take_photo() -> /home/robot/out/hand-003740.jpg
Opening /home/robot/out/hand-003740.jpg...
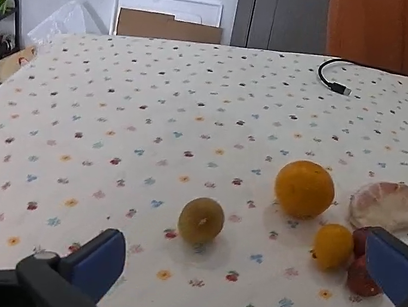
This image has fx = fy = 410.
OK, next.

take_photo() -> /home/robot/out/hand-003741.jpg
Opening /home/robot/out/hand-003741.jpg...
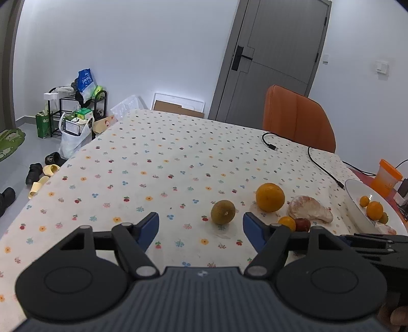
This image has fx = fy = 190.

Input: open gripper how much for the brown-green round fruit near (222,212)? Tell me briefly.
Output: About 1.0 inches across.
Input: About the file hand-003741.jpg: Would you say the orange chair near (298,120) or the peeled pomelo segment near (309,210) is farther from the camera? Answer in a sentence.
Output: The orange chair is more distant.
